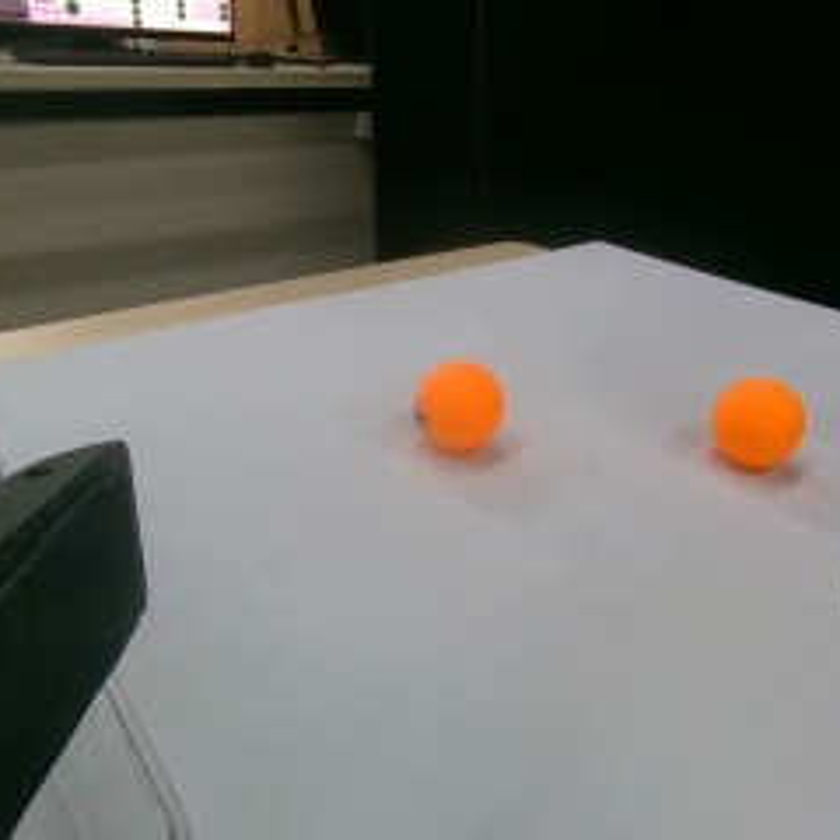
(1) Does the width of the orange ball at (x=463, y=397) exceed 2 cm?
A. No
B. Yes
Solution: B
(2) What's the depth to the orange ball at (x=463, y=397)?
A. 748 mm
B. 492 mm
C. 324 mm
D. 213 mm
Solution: C
